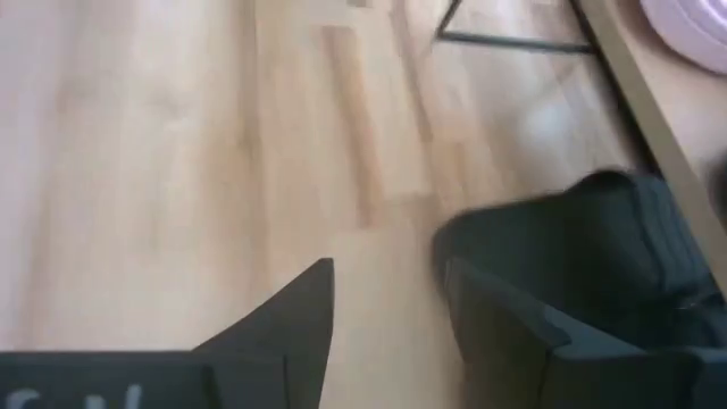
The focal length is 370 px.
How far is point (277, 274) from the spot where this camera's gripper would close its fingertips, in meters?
0.141

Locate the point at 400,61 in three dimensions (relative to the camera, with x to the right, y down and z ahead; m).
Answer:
(0.037, -0.133, 0.338)

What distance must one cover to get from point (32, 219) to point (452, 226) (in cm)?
25.3

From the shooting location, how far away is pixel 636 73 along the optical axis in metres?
0.178

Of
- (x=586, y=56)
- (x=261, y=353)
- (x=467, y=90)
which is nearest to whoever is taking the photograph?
(x=261, y=353)

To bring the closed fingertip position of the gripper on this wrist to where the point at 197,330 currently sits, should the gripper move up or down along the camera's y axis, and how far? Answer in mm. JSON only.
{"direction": "down", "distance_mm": 52}

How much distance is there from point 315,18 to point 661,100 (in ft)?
0.883

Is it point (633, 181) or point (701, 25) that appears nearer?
point (701, 25)

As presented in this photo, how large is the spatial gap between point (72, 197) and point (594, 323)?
1.128 ft

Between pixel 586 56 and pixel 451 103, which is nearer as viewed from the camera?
pixel 451 103

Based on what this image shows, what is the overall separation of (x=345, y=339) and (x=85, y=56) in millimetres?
265

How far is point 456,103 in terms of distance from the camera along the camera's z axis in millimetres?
336

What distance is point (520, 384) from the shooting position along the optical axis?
6.8 centimetres

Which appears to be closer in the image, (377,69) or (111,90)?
(111,90)

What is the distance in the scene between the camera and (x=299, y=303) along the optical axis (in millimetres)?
74

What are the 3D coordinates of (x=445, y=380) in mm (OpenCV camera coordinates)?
(55, 111, 235)

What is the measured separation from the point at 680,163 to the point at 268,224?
0.221 m

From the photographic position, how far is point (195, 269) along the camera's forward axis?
22.2cm

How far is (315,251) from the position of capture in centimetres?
24.6

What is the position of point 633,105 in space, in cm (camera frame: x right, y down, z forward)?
(13.5, -5.0, 17.9)

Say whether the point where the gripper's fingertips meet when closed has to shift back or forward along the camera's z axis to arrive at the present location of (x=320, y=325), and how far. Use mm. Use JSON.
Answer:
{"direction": "back", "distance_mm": 27}

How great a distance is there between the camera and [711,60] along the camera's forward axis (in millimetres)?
184

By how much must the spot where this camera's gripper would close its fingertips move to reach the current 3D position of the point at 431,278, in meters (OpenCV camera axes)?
(0.040, 0.032, 0.152)

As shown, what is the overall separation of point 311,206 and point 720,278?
213 mm

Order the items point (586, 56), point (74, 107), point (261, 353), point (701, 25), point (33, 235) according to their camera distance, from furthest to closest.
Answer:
1. point (586, 56)
2. point (74, 107)
3. point (33, 235)
4. point (701, 25)
5. point (261, 353)

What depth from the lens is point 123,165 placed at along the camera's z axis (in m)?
0.234

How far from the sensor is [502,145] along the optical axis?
33.1cm
